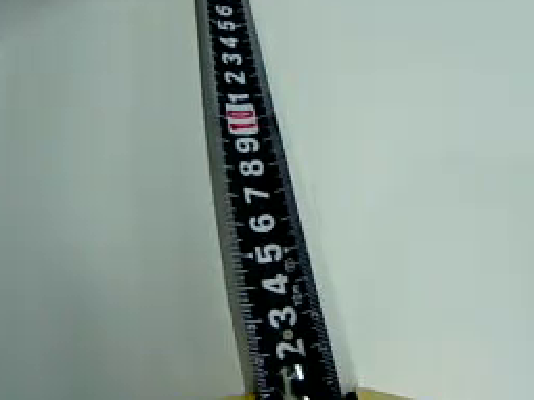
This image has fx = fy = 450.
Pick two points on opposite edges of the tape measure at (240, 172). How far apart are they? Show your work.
True size ~ 2.5 cm
Edges: (213, 179), (285, 162)
Apparent size = sqrt((285 - 213)**2 + (179 - 162)**2) = 74 px
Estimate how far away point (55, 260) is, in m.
0.144
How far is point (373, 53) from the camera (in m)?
0.178
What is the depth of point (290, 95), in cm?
17.0
